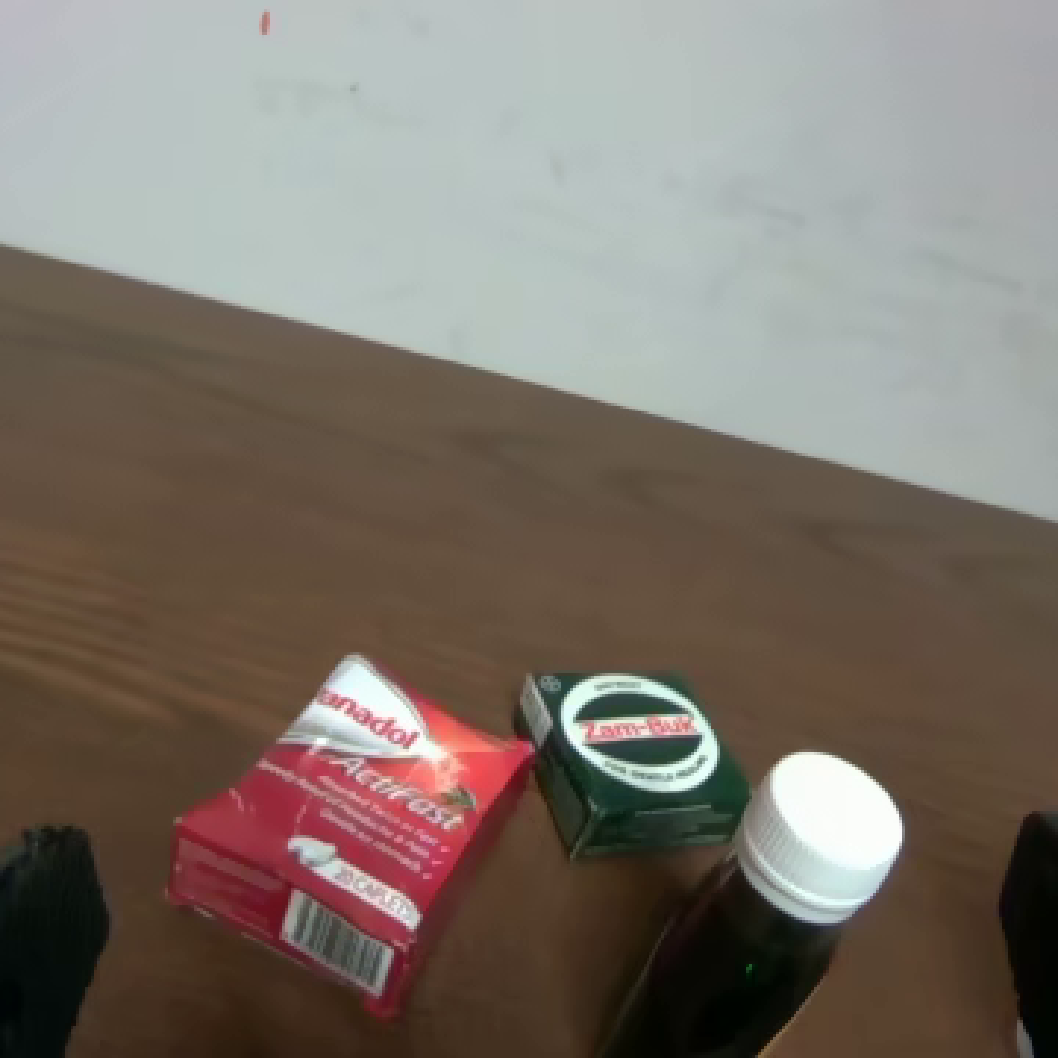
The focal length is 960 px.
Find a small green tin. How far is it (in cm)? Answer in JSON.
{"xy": [630, 756], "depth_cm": 32.6}
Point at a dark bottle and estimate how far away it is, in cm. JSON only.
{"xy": [777, 900], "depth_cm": 19.5}
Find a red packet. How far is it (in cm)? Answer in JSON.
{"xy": [354, 833], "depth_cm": 25.8}
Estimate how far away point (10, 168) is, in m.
0.599
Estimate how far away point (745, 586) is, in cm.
49.0
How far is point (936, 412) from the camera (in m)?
0.629
